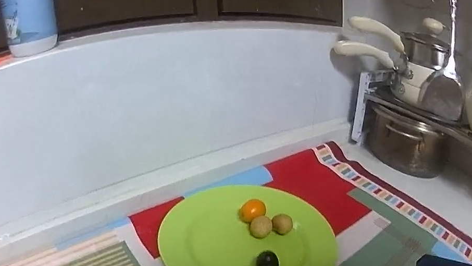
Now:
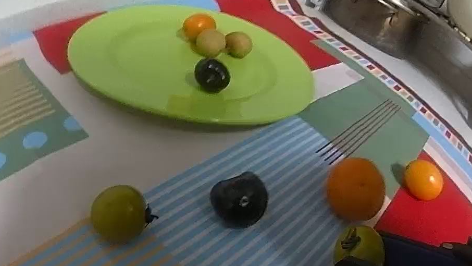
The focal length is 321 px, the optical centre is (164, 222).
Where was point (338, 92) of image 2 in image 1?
[362, 249]
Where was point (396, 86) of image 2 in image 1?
[422, 218]
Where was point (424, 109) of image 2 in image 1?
[446, 234]
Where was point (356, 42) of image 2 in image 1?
[391, 176]
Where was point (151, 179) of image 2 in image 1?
out of view
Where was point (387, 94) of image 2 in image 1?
[410, 232]
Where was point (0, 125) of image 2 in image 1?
out of view
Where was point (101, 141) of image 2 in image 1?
out of view
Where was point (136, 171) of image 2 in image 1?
out of view
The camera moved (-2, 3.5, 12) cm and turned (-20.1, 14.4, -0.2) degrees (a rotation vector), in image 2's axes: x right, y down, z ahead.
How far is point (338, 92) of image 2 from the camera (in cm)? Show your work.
Match in image 1: (362, 249)
Lens distortion: too large to triangulate
Depth: about 27.9 cm
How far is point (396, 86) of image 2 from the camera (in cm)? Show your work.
Match in image 1: (422, 218)
Lens distortion: too large to triangulate
Depth: about 33.2 cm
